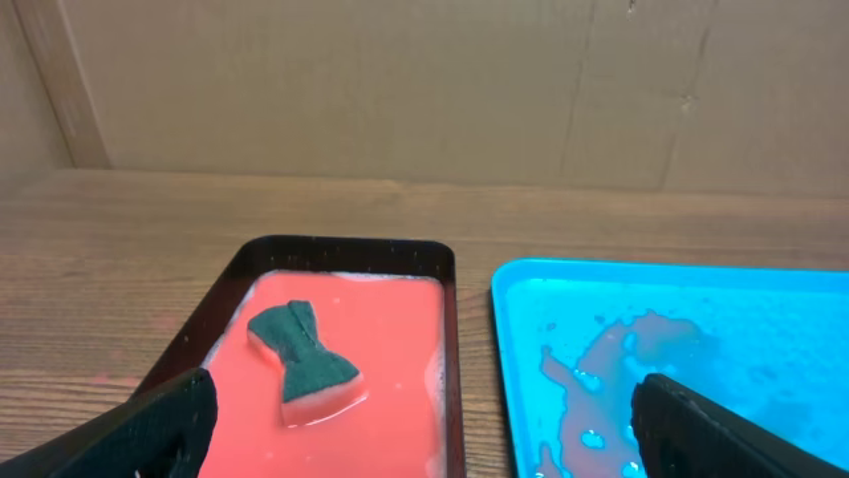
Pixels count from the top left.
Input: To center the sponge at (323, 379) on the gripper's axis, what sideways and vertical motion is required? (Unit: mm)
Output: It's 64 millimeters left and 123 millimeters down.
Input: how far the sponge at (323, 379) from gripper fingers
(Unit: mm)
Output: I estimate 191 millimeters.
